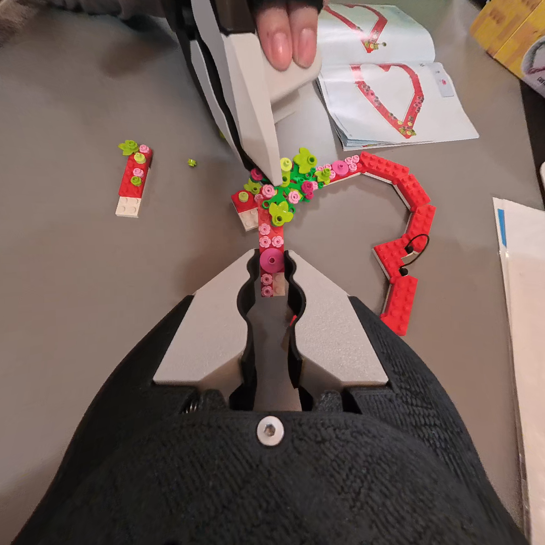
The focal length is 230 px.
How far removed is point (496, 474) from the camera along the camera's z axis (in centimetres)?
15.4

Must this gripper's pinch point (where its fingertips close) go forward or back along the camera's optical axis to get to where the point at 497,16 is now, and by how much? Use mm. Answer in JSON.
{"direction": "forward", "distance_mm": 145}

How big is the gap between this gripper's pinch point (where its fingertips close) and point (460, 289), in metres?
0.170

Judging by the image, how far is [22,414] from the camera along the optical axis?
134 millimetres

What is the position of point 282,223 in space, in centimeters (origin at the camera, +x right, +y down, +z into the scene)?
(0.6, -2.9, 13.7)

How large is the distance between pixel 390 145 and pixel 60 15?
1.225 ft

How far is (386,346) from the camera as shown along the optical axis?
7.4cm

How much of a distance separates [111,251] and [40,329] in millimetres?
65

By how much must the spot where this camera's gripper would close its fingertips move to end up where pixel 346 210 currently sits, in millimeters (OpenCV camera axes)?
(68, -43, 55)

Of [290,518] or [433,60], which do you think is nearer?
[290,518]

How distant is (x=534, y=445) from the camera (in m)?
0.160

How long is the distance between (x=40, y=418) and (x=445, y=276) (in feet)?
1.002

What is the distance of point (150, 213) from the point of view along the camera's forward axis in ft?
0.604

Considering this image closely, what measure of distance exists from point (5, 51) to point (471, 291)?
48.2 centimetres

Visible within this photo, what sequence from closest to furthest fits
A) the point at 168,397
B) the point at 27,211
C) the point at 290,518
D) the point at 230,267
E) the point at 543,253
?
the point at 290,518 → the point at 168,397 → the point at 230,267 → the point at 27,211 → the point at 543,253

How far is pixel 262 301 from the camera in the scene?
0.566ft

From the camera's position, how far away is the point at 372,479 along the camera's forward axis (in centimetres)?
4.3

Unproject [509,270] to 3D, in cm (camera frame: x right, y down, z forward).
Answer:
(21.6, -0.2, 20.8)

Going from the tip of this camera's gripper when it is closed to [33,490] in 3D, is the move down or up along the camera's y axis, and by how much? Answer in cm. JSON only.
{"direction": "down", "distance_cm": 13.2}

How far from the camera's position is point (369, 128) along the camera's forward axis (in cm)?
24.3

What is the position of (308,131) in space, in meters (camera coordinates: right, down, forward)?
(0.037, -0.144, 0.234)

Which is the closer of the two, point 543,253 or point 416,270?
point 416,270

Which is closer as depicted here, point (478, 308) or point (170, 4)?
point (170, 4)

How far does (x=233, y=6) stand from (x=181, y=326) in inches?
5.14

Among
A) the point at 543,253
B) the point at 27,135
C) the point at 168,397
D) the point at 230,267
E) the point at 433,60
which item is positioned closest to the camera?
the point at 168,397

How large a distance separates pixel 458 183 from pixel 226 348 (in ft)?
0.942

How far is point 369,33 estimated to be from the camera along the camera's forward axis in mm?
278
